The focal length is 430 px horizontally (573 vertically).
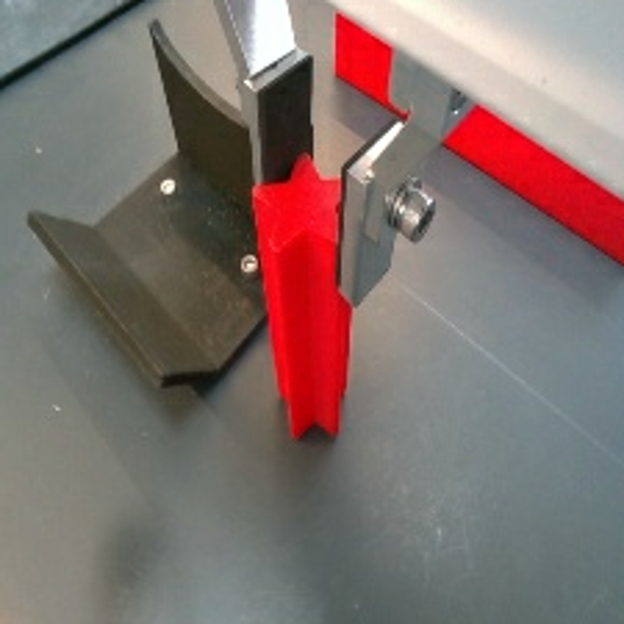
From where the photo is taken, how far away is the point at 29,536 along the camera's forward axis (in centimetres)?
19.3

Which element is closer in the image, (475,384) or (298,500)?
(298,500)

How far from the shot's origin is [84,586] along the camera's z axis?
184 mm

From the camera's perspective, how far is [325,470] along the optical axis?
8.10 inches

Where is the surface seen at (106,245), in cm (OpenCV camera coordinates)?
(-12.4, -3.0, 25.7)

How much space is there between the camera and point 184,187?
0.281m

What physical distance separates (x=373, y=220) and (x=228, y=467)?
12.7cm

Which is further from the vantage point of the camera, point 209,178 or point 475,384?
point 209,178

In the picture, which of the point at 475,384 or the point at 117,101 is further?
the point at 117,101

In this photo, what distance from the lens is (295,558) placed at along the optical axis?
0.618 ft

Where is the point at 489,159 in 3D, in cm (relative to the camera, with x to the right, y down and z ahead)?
(11.6, -7.5, 28.5)

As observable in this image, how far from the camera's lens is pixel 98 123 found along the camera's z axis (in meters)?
0.323

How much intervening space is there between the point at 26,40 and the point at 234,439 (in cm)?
32.8

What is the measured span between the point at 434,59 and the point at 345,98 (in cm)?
26.8

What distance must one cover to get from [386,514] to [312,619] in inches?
1.85

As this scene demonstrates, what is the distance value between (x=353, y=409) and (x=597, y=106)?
16.8 cm

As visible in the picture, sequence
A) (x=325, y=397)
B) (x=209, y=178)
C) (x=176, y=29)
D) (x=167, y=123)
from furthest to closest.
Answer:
(x=176, y=29), (x=167, y=123), (x=209, y=178), (x=325, y=397)

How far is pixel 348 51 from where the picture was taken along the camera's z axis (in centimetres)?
32.3

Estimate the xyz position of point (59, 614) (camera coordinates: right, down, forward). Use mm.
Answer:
(-108, 97, 179)

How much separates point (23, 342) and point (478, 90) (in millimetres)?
256

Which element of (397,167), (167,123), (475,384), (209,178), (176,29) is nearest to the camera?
(397,167)

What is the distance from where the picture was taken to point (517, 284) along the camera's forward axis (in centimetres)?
25.2

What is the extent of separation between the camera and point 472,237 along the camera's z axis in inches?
10.54
